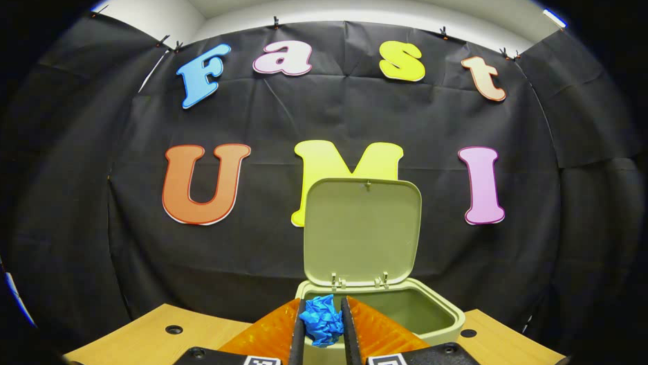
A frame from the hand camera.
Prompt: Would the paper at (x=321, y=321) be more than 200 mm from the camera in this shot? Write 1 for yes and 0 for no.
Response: 0

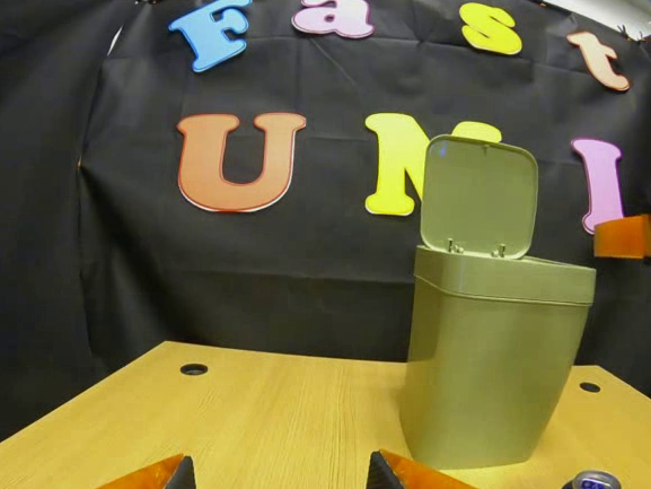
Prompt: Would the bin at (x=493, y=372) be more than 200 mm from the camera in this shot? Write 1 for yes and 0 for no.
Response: 1

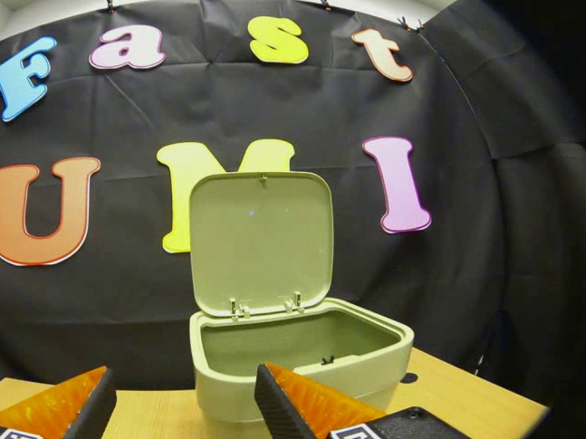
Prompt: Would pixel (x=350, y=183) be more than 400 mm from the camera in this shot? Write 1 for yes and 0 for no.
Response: 1

